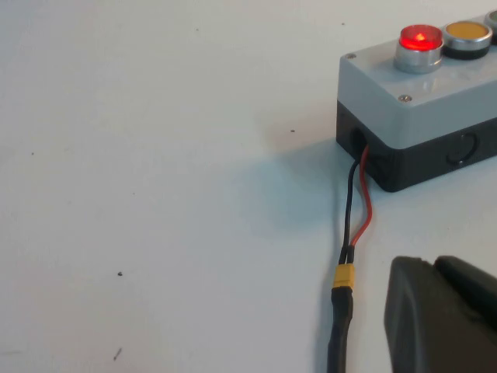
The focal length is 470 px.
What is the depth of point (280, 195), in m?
0.320
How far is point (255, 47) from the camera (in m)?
0.481
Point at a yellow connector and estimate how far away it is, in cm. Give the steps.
Location: (345, 271)
Endpoints: (335, 275), (354, 276)
Span in pixels = sqrt((354 - 335)^2 + (276 - 275)^2) = 19 px
Real span ≈ 1.0 cm
Depth = focal length * real span / span in pixels = 470 * 1.0 / 19 = 24.7 cm
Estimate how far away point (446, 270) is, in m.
0.106
